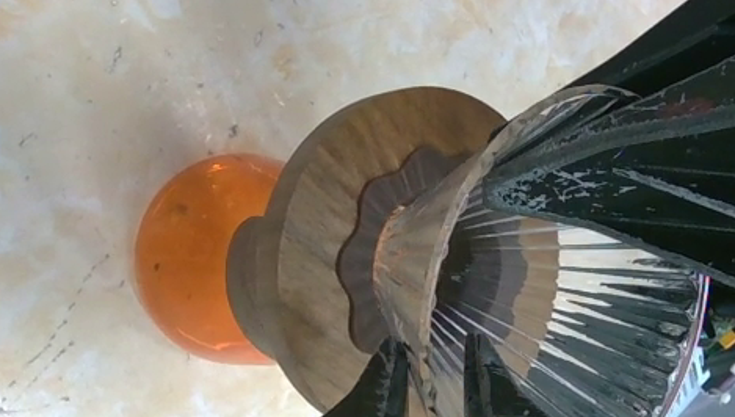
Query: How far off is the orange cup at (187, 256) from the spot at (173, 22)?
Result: 9.6 cm.
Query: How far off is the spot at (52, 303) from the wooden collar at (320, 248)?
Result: 14.7 cm.
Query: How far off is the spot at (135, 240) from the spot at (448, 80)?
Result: 18.4 cm.
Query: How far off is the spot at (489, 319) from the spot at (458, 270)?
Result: 1.7 cm.
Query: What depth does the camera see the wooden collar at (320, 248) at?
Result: 16.9 cm.
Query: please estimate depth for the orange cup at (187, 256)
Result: 28.3 cm.
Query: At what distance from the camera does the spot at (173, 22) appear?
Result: 29.2 cm.
